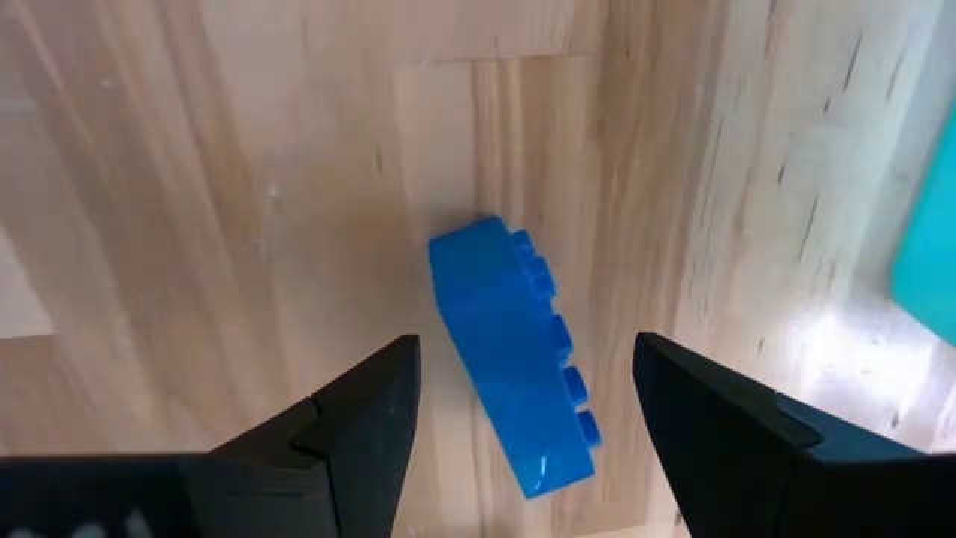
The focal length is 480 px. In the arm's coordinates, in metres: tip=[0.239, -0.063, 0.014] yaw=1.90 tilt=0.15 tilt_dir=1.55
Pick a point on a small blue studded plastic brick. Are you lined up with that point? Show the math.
Small blue studded plastic brick: at (513, 356)
Where the gripper would land: (534, 351)
Error right in the picture ≈ -0.007 m
Error up in the picture ≈ 0.002 m
Picture right, in the arm's axes = (cos(yaw), sin(yaw)) = (cos(1.90), sin(1.90)) = (-0.323, 0.946)
Picture up, in the arm's axes = (-sin(yaw), cos(yaw)) = (-0.946, -0.323)
Move = error right × picture right + error up × picture up = -0.007 × (-0.323, 0.946) + 0.002 × (-0.946, -0.323) = (0.000, -0.007) m
New position = tip + move = (0.239, -0.063) + (0.000, -0.007) = (0.239, -0.070) m
Distance to move = √(0.000² + (-0.007)²) = 0.007 m
Lined up (within 0.02 m)? 0.007 < 0.02, so yes
